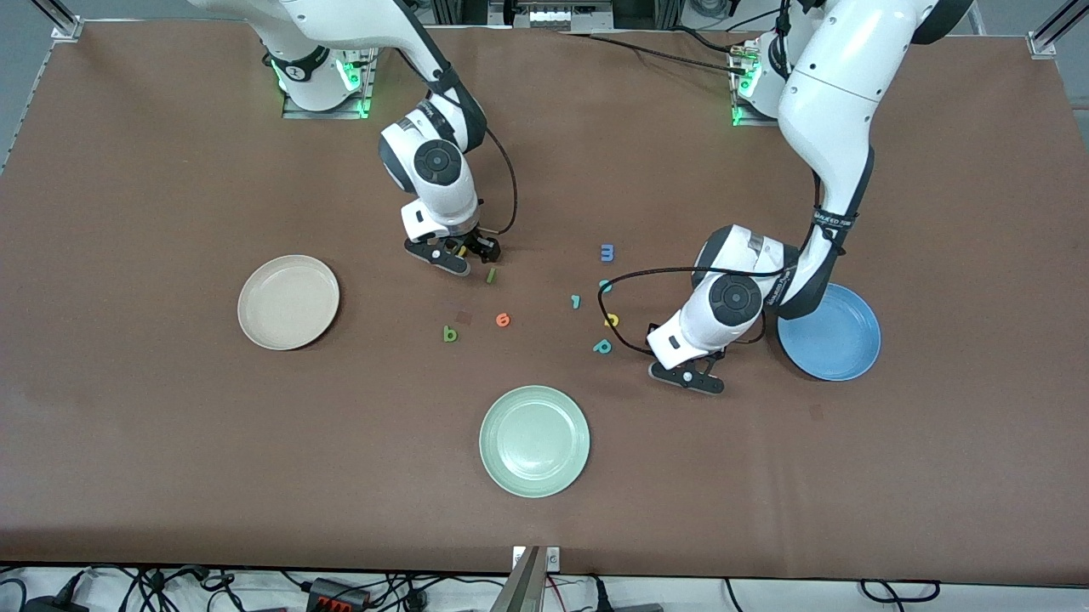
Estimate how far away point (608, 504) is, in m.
1.00
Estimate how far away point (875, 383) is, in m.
1.07
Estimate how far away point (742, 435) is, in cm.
103.1
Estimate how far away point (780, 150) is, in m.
1.23
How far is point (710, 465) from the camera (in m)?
1.02
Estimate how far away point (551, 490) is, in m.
0.99
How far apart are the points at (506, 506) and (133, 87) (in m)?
1.27
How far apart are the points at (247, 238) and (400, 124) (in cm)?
53.1
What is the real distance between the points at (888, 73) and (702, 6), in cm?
186.2
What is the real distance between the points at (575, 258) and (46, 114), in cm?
125.6
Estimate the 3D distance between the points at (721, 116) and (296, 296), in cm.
100.2
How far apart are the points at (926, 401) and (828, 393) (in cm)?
18.2
